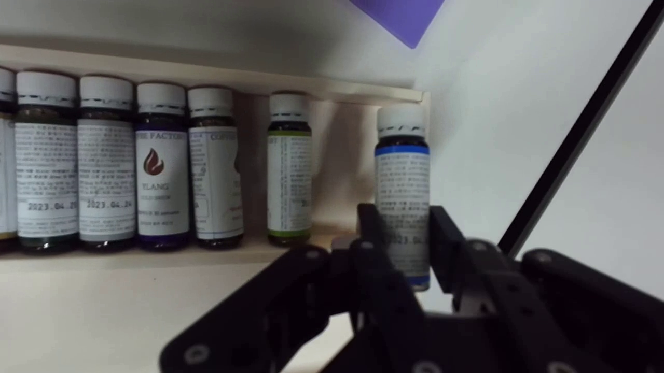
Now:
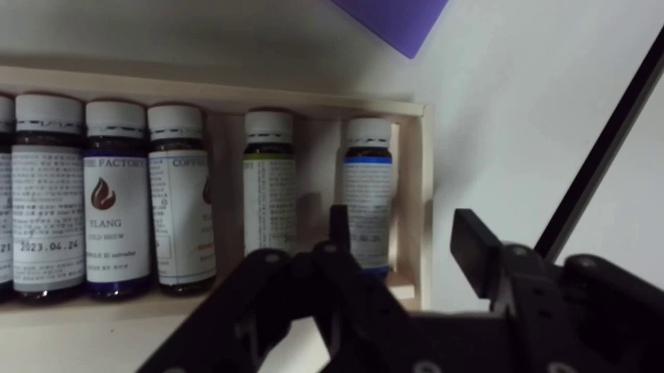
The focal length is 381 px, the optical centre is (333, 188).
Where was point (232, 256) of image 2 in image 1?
[256, 217]
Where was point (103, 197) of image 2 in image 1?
[153, 164]
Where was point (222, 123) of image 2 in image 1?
[248, 103]
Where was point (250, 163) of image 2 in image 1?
[274, 138]
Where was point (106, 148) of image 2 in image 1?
[155, 123]
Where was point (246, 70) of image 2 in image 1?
[269, 57]
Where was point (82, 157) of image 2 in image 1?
[134, 130]
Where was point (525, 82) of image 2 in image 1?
[513, 72]
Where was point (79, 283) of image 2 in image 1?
[132, 236]
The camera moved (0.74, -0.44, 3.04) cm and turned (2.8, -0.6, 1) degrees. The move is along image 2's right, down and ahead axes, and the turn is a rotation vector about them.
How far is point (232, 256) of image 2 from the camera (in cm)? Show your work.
Same point in image 1: (256, 217)
Lens distortion: small
Corrected for the turn = (256, 217) rotated by (-2.8, 0.6, -1) degrees = (260, 237)
Disparity in x = 260 - 232 = 28 px
Pixels from centre = 260 - 333 = -73 px
Depth = (focal length · move right - pixels from centre · move ahead) / disparity = (381 · 0.74 - (-73) · 3.04) / 28 = (281.94 - (-221.92)) / 28 = 503.86 / 28 = 18.0 cm
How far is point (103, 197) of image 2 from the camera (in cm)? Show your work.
Same point in image 1: (153, 164)
Lens distortion: small
Corrected for the turn = (153, 164) rotated by (-2.8, 0.6, -1) degrees = (158, 186)
Disparity in x = 158 - 103 = 55 px
Pixels from centre = 158 - 333 = -175 px
Depth = (focal length · move right - pixels from centre · move ahead) / disparity = (381 · 0.74 - (-175) · 3.04) / 55 = (281.94 - (-532)) / 55 = 813.94 / 55 = 14.8 cm
